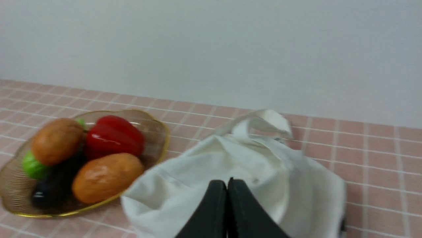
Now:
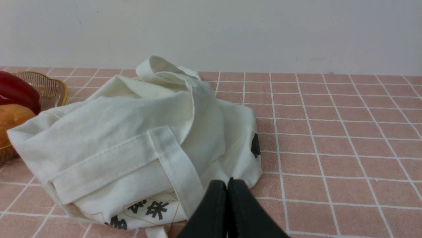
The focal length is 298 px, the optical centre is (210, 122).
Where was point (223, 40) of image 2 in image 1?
[316, 88]
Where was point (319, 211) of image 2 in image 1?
out of view
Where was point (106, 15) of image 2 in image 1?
[206, 59]
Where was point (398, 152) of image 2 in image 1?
out of view
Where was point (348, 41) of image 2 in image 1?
out of view
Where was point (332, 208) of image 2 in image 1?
out of view
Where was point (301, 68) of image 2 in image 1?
[401, 122]
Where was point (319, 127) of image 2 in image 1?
[415, 203]
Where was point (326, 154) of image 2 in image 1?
out of view
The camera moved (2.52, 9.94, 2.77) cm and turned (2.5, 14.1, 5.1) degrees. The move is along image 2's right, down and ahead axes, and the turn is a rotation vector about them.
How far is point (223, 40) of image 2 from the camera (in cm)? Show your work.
In image 1: (316, 88)
Lens distortion: small
With the camera's turn undone = (316, 88) rotated by (-2.5, -14.1, -5.1) degrees = (236, 97)
Shift in y = 97 - 40 = 57 px
Pixels from centre = 97 - 122 = -25 px
Depth = (focal length * move down - pixels from centre * move ahead) / shift = (298 * 9.94 - (-25) * 2.77) / 57 = (2962.12 - (-69.25)) / 57 = 3031.37 / 57 = 53.2 cm
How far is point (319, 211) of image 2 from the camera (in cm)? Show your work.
In image 1: out of view, so can't triangulate
Depth: about 30.8 cm
